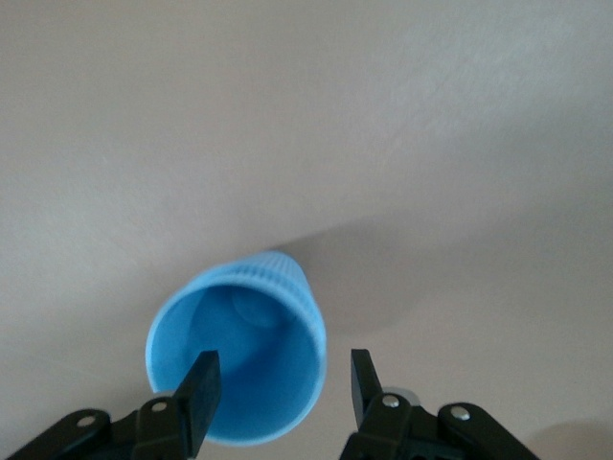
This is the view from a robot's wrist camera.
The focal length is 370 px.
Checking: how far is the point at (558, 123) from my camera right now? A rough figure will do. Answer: Approx. 26 centimeters.
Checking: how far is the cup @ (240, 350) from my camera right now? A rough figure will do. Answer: Approx. 25 centimeters.
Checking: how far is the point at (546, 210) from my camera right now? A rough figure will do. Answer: Approx. 27 centimeters.
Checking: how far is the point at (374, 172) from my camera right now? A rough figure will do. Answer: Approx. 27 centimeters.
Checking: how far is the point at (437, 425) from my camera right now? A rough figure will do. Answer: Approx. 11 centimeters.
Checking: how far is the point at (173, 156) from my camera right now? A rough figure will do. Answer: Approx. 28 centimeters.
